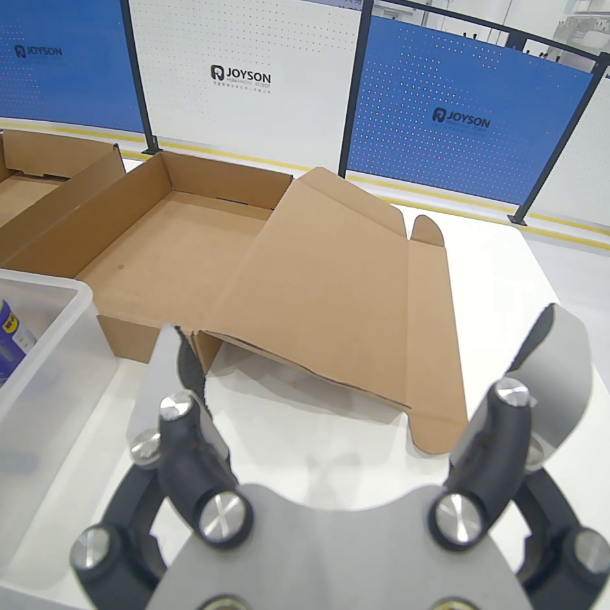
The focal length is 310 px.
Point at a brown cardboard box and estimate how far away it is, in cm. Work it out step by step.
Pixel: (323, 285)
Edges: (66, 214), (456, 335)
Span in pixels = sqrt((456 - 66)^2 + (335 - 214)^2) = 408 px
Real span: about 48.1 cm
Depth = focal length * real span / span in pixels = 310 * 48.1 / 408 = 36.5 cm
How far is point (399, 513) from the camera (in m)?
0.059
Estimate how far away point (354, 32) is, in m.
1.775
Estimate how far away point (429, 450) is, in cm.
27.2
